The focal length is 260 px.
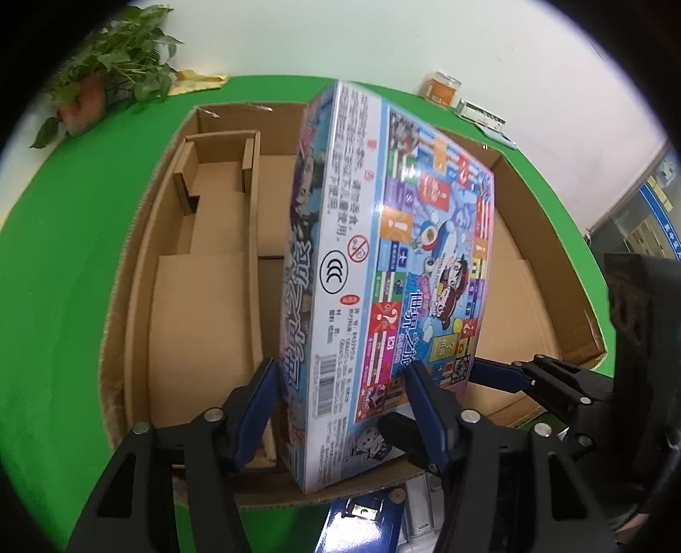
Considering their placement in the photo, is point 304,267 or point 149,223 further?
point 149,223

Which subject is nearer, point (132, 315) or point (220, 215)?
point (132, 315)

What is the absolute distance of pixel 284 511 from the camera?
134mm

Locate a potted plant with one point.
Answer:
[115,55]

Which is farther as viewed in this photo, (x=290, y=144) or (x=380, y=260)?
(x=290, y=144)

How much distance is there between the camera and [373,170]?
88mm

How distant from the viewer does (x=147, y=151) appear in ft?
0.918

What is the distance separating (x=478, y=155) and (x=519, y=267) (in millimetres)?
187

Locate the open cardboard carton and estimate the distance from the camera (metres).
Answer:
[140, 238], 0.139 metres

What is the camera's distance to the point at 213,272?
14.8cm

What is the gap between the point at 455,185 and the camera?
115 mm

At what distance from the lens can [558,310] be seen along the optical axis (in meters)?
0.253

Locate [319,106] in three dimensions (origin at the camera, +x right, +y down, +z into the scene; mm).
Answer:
(-9, -72, 82)

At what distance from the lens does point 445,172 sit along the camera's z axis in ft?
0.359

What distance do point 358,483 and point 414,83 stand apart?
2.931ft

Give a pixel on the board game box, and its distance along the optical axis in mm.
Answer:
(396,272), 100 mm

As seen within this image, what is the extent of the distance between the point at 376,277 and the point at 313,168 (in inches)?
1.80

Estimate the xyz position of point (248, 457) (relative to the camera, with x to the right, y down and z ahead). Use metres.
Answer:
(-0.030, 0.053, 0.068)

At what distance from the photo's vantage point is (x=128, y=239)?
12.5 centimetres

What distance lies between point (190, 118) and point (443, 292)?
295 millimetres

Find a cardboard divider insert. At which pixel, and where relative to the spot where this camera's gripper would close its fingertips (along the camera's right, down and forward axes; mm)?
(216, 178), offset (-113, -139, 72)

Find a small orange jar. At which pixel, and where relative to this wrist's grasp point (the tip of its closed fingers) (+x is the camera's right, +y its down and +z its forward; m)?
(440, 87), offset (0.286, -0.627, 0.409)
